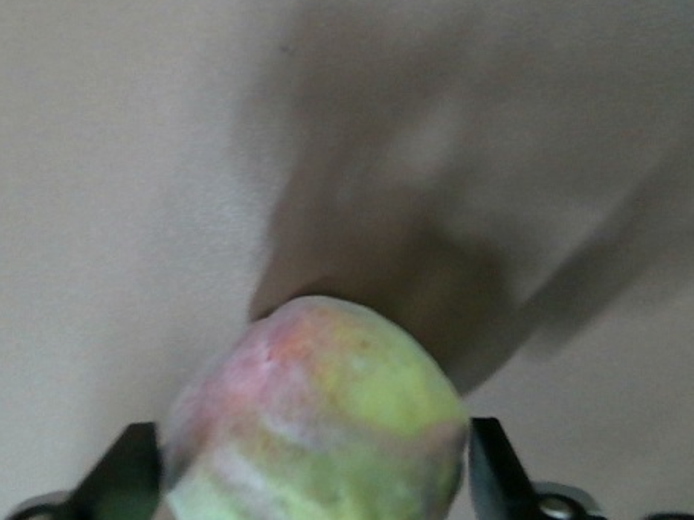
**For this image, is the pale fruit near (x=318, y=442) less than 20 centimetres away from the camera?
A) No B) Yes**
B) Yes

**For this image, is pixel (x=11, y=429) less than 20 centimetres away from the camera?
A) No B) Yes**
A) No

**For this image, is pixel (x=107, y=60) less than 6.1 centimetres away from the camera?
A) No B) Yes**
A) No

**For this image, is pixel (x=418, y=508) less than 6.6 centimetres away from the camera?
A) Yes B) No**
B) No

